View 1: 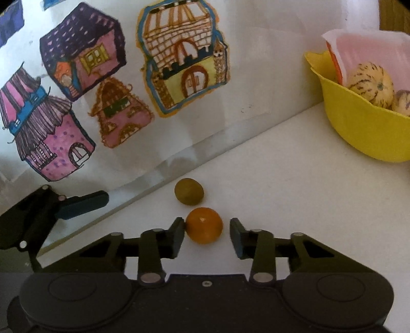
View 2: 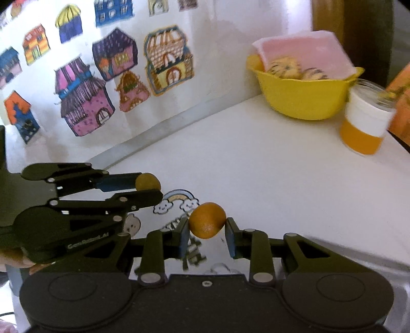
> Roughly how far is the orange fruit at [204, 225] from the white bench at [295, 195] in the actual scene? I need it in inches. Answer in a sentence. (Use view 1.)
From the orange fruit at [204, 225] to the white bench at [295, 195] it is 3.9 inches.
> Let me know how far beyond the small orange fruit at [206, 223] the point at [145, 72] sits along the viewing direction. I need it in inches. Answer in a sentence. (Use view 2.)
Behind the small orange fruit at [206, 223], at a greater camera distance, sits the point at [145, 72], by 4.0 inches.
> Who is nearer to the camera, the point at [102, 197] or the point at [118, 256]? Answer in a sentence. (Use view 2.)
Weighing the point at [102, 197] against the point at [118, 256] for camera distance, the nearer is the point at [118, 256].
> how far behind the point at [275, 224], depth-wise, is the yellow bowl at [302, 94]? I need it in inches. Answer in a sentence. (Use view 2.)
The distance from the camera to the yellow bowl at [302, 94] exceeds that to the point at [275, 224] by 2.0 inches.
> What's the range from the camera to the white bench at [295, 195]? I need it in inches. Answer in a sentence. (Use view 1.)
From the lens, the white bench at [295, 195] is about 7.1 inches away.
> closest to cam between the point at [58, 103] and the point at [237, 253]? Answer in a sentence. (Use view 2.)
Comparing the point at [58, 103] and the point at [237, 253], the smaller distance from the camera belongs to the point at [237, 253].
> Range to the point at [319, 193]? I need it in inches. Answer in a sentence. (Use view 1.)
The scene depth at the point at [319, 193] is 6.9 inches.
